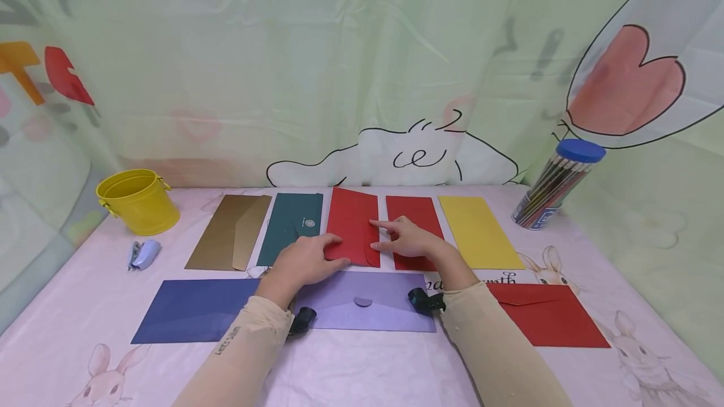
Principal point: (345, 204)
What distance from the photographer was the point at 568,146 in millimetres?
466

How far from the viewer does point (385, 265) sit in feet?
1.633

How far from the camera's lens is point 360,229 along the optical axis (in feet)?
1.815

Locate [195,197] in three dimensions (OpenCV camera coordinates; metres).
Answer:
(-0.346, -0.017, 0.624)

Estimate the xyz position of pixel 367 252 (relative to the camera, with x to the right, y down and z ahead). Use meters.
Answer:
(0.042, 0.101, 0.512)

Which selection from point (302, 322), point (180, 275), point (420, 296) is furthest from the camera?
point (180, 275)

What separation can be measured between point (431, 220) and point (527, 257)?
191 mm

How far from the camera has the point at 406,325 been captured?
0.412 metres

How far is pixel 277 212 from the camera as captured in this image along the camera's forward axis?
1.940ft

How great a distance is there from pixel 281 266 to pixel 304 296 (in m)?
0.090

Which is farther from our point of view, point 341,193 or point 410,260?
point 341,193

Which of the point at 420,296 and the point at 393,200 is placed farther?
the point at 393,200

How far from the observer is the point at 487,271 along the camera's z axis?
492mm

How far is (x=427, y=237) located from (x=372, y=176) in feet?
0.921

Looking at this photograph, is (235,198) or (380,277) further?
(235,198)

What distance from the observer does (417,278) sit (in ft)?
1.574

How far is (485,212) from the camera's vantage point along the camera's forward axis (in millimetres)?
613

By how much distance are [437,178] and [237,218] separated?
0.480 meters

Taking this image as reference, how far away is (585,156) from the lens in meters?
0.444

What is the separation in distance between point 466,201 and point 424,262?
0.780 feet

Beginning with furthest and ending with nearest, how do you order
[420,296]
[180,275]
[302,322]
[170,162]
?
[170,162] → [180,275] → [420,296] → [302,322]

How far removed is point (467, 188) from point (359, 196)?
0.937 ft

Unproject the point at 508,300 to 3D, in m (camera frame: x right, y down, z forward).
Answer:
(0.266, 0.173, 0.439)
